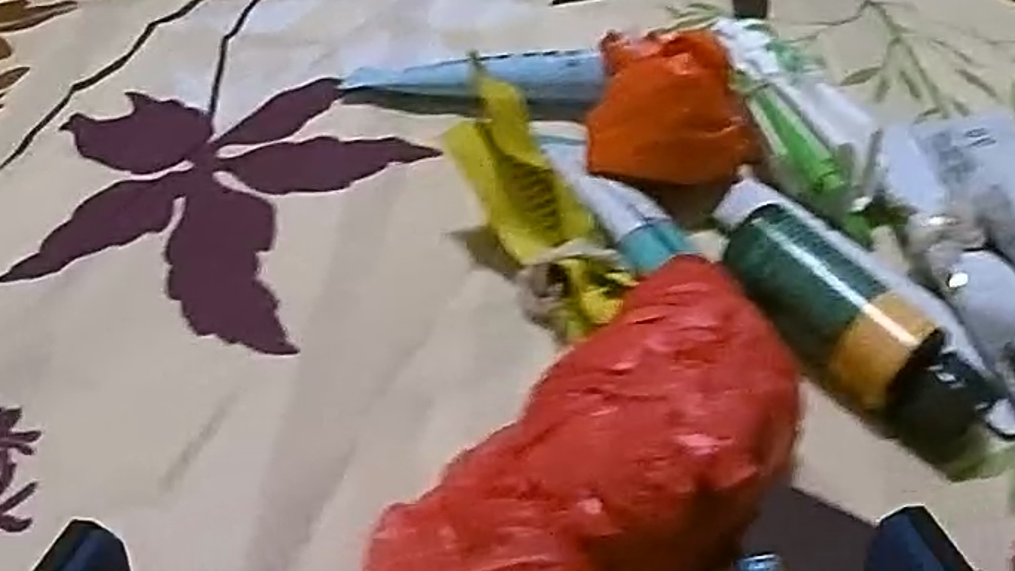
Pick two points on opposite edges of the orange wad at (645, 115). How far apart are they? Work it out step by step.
Physical span ≈ 4.3 cm
Endpoints: (584, 123), (743, 103)
Apparent span = sqrt((743 - 584)^2 + (123 - 103)^2) = 160 px
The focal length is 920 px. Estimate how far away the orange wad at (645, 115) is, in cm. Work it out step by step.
Depth = focal length * physical span / apparent span = 920 * 4.3 / 160 = 24.7 cm
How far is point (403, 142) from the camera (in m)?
0.269
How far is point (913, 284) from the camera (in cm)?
20.8
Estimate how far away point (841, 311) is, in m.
0.186
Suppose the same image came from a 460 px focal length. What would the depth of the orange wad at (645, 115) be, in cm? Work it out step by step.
Depth = focal length * physical span / apparent span = 460 * 4.3 / 160 = 12.4 cm
